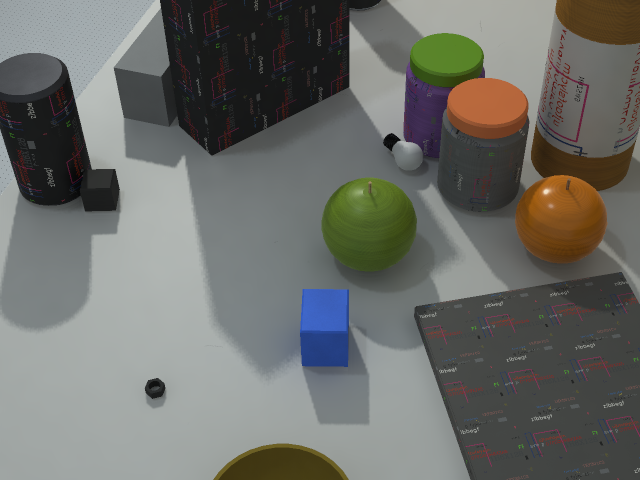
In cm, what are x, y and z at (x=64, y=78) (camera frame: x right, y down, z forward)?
(-20.9, -13.2, 82.5)

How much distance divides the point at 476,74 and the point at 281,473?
1.277 feet

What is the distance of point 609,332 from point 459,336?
114 millimetres

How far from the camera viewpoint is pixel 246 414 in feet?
2.41

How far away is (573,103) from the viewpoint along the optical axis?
0.83 m

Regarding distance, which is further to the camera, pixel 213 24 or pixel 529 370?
pixel 213 24

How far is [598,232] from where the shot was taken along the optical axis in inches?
31.28

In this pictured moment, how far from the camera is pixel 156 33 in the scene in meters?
0.97

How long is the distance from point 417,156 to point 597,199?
172mm

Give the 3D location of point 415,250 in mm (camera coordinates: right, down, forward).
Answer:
(80, 9, 845)

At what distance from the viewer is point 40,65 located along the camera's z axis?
0.83m

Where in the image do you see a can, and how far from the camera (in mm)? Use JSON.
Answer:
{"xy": [42, 128], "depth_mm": 828}

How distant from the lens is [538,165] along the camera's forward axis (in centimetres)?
90.6

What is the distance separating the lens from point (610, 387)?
729 mm

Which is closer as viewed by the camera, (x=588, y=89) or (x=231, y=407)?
(x=231, y=407)

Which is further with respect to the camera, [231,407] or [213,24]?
[213,24]

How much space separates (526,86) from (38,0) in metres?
1.99

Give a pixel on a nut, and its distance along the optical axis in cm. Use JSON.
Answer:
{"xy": [153, 384], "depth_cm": 75.0}

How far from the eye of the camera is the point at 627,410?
71.4 centimetres
